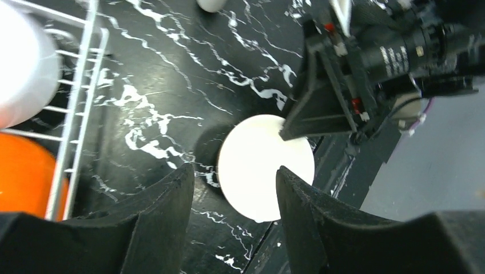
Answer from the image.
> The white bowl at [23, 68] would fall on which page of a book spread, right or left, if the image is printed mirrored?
right
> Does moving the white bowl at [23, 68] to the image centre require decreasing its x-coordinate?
no
